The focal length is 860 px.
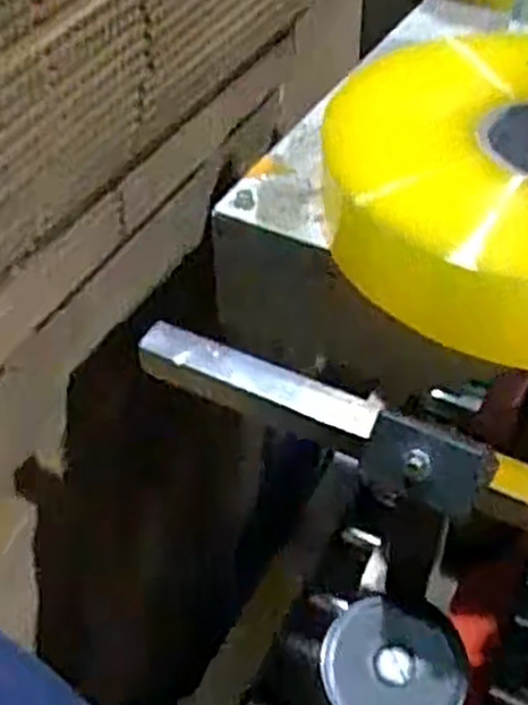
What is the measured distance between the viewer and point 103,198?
0.482 m

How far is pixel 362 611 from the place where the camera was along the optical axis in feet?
1.512

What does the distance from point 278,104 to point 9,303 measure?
1.054ft

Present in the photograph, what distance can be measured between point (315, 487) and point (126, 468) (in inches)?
6.66

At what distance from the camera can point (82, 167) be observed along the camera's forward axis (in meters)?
0.439

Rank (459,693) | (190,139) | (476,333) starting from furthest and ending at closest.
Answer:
(190,139), (459,693), (476,333)

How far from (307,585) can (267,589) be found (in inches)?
1.43

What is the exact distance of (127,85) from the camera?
0.453 meters

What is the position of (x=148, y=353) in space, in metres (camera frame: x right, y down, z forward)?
(-0.060, 0.000, 0.464)

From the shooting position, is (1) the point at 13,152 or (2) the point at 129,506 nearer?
(1) the point at 13,152

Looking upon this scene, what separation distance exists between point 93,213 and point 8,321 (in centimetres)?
7.3

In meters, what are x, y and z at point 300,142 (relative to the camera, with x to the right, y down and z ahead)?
(0.022, -0.125, 0.501)

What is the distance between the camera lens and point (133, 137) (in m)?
0.477

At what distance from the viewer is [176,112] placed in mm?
511

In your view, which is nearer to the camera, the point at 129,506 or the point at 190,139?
the point at 190,139

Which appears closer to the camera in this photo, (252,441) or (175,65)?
(175,65)

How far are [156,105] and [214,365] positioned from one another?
0.503 ft

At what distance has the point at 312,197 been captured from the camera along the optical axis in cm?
46.6

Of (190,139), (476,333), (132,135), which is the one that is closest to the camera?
(476,333)

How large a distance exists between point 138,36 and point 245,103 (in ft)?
0.666

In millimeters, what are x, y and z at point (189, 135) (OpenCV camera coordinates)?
(-49, -144, 567)

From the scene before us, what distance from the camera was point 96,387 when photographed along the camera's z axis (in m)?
0.700

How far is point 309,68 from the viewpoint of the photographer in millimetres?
676
